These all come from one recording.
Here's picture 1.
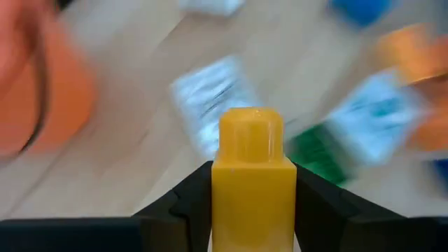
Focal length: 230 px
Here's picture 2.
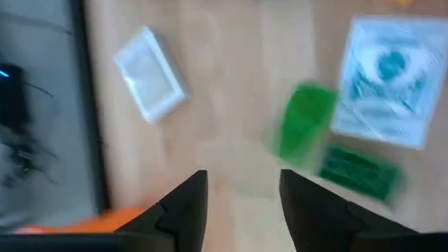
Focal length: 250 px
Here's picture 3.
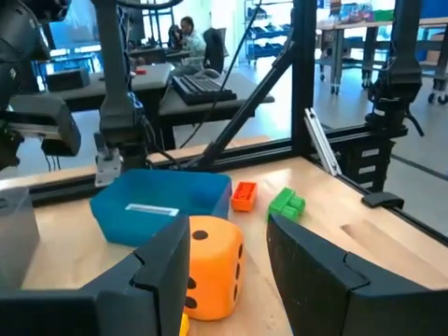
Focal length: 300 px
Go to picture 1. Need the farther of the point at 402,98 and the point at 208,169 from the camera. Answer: The point at 402,98
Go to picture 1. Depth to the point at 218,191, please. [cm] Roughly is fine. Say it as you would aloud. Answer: Eight centimetres
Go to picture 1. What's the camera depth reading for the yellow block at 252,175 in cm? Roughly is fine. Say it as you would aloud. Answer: Eight centimetres
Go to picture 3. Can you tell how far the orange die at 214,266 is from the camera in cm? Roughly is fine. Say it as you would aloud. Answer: Twenty-eight centimetres
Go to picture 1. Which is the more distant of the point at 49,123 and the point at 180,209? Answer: The point at 49,123
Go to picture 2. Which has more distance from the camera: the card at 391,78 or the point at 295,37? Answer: The point at 295,37
